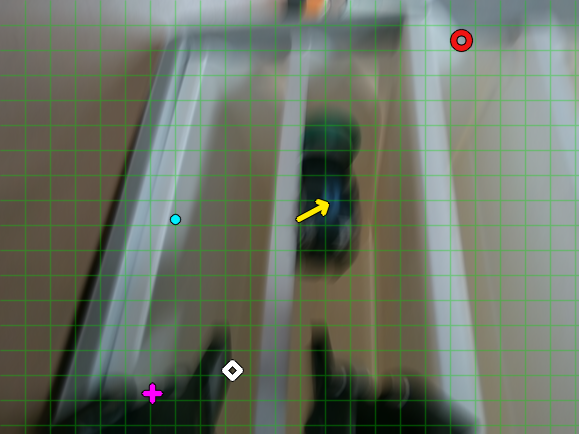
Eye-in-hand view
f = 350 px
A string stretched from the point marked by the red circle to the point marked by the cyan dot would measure 199 mm.
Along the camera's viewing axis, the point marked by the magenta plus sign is 119 mm out.
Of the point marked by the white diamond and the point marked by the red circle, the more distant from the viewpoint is the point marked by the white diamond.
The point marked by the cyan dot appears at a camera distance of 188 mm.
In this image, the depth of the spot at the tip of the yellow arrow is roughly 170 mm.
